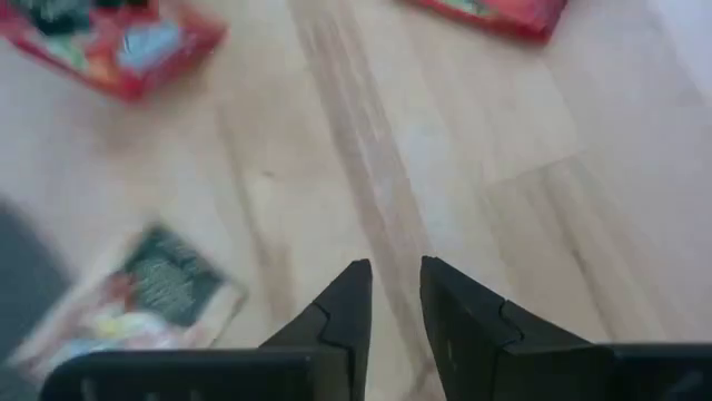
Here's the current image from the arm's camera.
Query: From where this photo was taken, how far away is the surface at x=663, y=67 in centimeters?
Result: 13.8 centimeters
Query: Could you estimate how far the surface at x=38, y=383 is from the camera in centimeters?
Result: 15.3 centimeters
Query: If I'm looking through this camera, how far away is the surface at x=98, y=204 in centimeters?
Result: 16.6 centimeters
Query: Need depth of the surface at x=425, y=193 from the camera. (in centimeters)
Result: 14.4 centimeters
